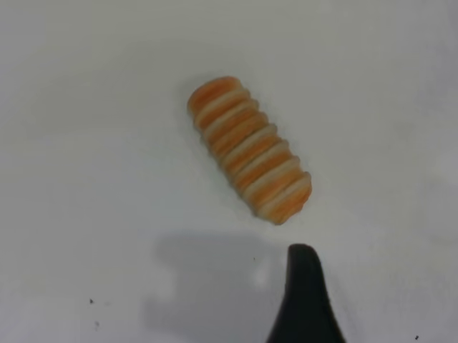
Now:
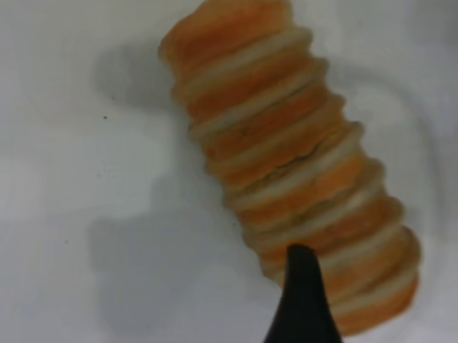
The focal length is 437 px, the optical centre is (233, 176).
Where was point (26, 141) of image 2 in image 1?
[129, 154]
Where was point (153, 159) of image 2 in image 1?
[187, 157]
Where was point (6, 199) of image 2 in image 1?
[120, 181]
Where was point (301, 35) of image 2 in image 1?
[244, 91]
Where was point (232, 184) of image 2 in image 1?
[220, 152]
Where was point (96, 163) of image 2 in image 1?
[160, 161]
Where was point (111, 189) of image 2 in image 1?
[168, 172]
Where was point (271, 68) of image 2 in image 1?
[232, 103]
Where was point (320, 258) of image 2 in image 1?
[261, 177]
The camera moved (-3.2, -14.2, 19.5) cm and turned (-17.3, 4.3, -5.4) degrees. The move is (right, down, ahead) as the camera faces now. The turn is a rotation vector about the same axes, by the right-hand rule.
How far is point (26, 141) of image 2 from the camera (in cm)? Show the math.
Match in image 1: (129, 154)
Lens distortion: small
With the camera's turn undone = (129, 154) rotated by (17.3, -4.3, 5.4) degrees = (94, 1)
Shift in y = 1 − 141 = -140 px
Pixels from centre = 1 − 176 = -175 px
Depth = (focal length × move down − pixels from centre × move ahead) ÷ shift = (437 × (-14.2) − (-175) × 19.5) ÷ (-140) = (-6205.4 − (-3412.5)) ÷ (-140) = -2792.9 ÷ (-140) = 19.9 cm
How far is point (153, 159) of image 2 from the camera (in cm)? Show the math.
Match in image 1: (187, 157)
Lens distortion: small
With the camera's turn undone = (187, 157) rotated by (17.3, -4.3, 5.4) degrees = (158, 12)
Shift in y = 12 − 159 = -147 px
Pixels from centre = 12 − 176 = -164 px
Depth = (focal length × move down − pixels from centre × move ahead) ÷ shift = (437 × (-14.2) − (-164) × 19.5) ÷ (-147) = (-6205.4 − (-3198)) ÷ (-147) = -3007.4 ÷ (-147) = 20.5 cm
